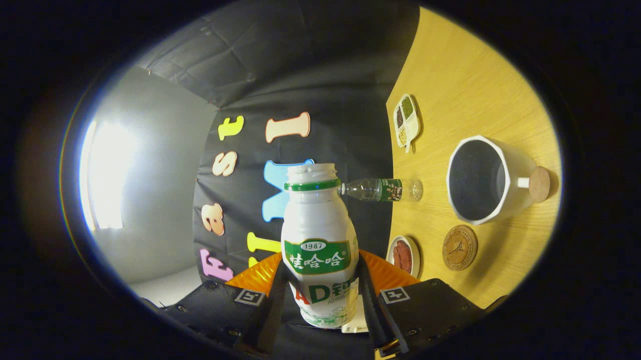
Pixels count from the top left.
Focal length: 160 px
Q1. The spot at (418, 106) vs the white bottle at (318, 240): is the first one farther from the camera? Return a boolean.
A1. True

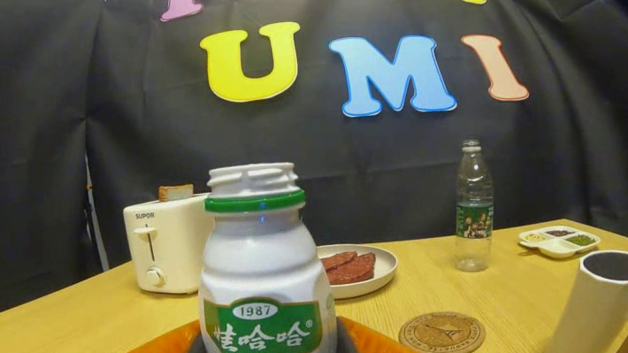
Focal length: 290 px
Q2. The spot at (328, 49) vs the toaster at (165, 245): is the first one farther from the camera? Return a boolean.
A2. True

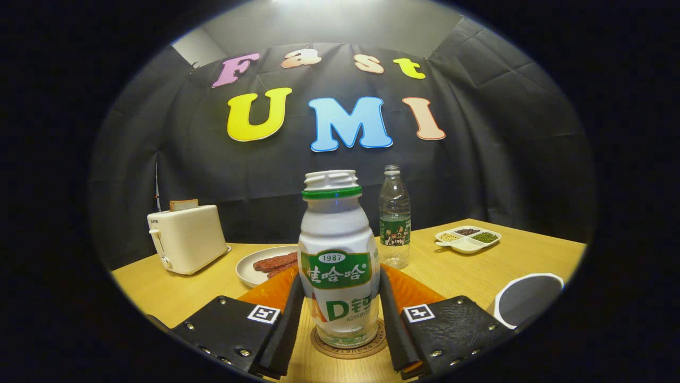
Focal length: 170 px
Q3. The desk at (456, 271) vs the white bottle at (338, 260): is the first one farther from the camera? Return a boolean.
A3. True

